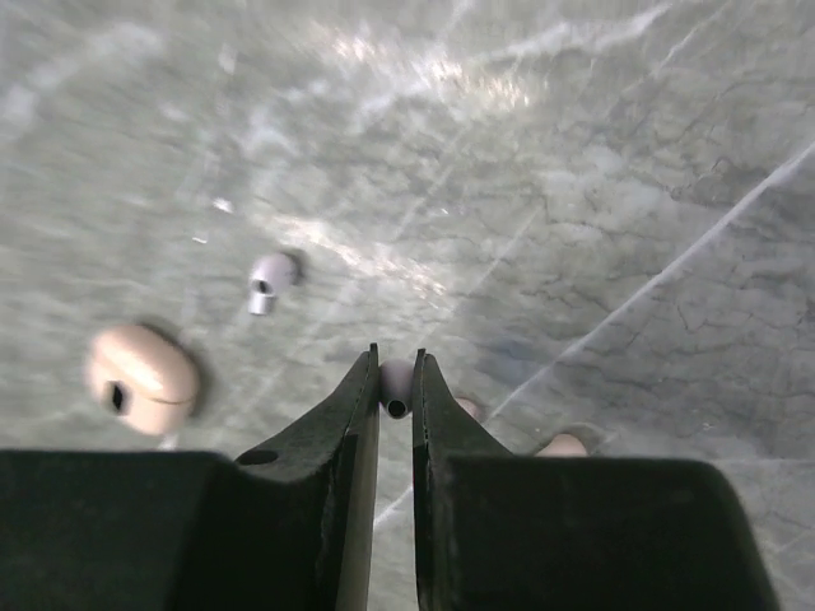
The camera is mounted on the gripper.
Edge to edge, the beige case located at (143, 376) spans 5 cm.
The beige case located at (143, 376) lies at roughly 22 cm from the camera.
